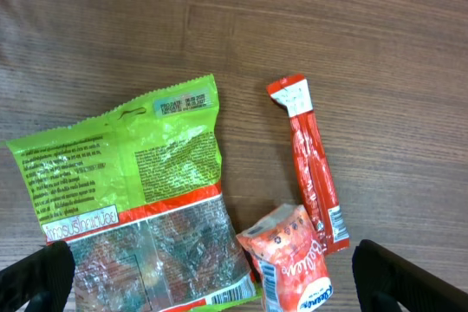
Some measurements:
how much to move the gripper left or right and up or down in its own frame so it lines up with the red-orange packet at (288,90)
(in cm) 5.8 to the right, then 2.2 up
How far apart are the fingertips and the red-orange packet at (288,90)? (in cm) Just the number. 16.3
